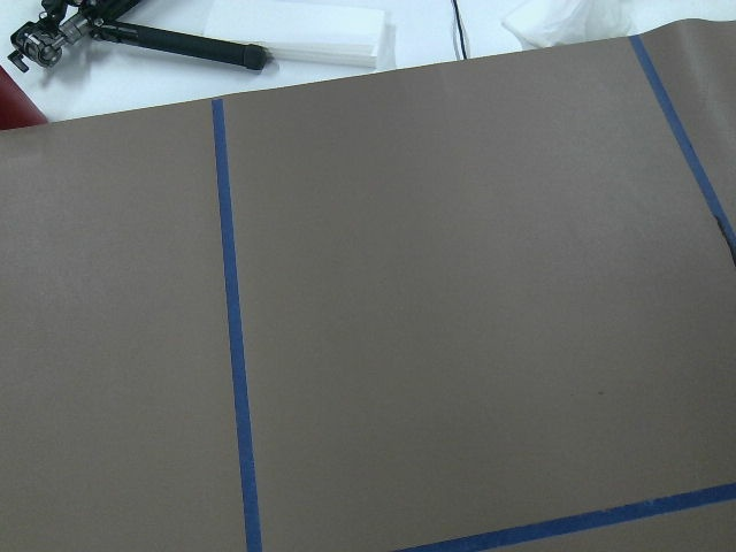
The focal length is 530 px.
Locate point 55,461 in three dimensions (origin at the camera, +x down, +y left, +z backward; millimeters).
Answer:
(130, 223, -380)

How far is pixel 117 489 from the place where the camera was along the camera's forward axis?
373mm

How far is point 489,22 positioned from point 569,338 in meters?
0.431

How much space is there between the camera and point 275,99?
1.612 ft

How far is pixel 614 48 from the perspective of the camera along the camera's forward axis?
0.503 m

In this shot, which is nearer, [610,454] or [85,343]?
[610,454]

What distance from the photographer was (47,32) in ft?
1.983

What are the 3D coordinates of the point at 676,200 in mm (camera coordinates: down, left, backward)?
(-65, -257, -445)

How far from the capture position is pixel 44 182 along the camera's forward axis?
464mm

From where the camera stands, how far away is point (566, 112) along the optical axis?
47.9 centimetres

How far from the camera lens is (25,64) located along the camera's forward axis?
1.970ft

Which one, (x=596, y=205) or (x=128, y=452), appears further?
(x=596, y=205)

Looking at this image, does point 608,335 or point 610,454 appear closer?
point 610,454

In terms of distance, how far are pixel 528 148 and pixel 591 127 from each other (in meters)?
0.062

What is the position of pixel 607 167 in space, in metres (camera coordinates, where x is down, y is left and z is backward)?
(-0.096, -0.205, -0.458)

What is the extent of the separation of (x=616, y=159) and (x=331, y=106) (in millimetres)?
255

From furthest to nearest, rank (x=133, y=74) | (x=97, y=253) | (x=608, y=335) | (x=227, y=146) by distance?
(x=133, y=74)
(x=227, y=146)
(x=97, y=253)
(x=608, y=335)

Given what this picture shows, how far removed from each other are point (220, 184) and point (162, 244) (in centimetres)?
7.0

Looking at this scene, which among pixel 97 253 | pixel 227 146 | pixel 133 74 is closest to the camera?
pixel 97 253

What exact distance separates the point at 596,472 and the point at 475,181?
0.797ft

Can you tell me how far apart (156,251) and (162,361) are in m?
0.093

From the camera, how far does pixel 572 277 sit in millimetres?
422

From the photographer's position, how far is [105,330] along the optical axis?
0.415 metres
